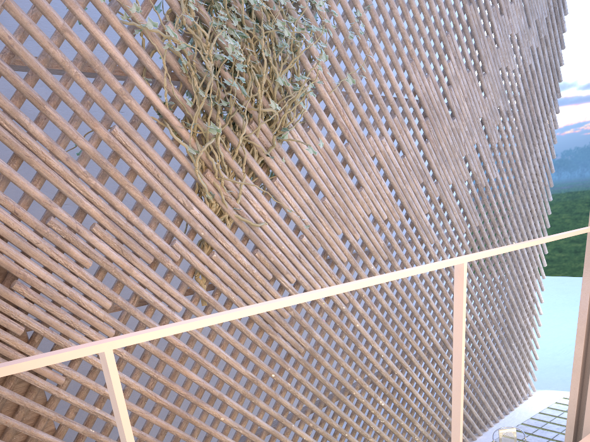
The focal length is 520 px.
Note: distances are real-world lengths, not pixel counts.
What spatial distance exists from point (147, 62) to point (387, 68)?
146 cm

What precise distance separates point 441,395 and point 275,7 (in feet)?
8.35

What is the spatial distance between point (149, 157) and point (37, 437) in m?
1.07

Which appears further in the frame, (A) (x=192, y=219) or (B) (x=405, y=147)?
(B) (x=405, y=147)

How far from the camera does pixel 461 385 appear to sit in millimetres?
828

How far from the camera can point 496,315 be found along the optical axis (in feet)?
14.4

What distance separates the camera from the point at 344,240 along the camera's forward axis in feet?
9.70

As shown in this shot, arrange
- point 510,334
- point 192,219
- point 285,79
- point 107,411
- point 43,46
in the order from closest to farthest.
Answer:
point 43,46 → point 192,219 → point 285,79 → point 107,411 → point 510,334

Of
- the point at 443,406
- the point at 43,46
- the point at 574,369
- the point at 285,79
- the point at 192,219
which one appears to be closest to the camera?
the point at 574,369

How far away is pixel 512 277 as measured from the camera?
15.0 ft

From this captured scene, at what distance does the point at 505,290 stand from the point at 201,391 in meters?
3.21

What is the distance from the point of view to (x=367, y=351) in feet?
9.79

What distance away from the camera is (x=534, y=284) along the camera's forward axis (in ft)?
15.9

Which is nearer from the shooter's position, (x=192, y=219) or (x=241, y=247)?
(x=192, y=219)

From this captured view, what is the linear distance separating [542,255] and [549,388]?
1.39m

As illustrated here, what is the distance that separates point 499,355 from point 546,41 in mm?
2396

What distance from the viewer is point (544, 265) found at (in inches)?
196

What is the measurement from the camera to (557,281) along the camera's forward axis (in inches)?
445

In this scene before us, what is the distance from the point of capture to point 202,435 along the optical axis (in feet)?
12.1

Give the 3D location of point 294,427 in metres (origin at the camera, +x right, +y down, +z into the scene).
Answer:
(-0.01, 1.01, 2.51)

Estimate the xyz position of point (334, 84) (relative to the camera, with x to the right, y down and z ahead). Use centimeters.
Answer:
(18, -59, 284)

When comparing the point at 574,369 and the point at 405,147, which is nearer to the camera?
the point at 574,369

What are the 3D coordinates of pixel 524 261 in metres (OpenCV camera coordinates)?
(2.04, 0.35, 4.81)
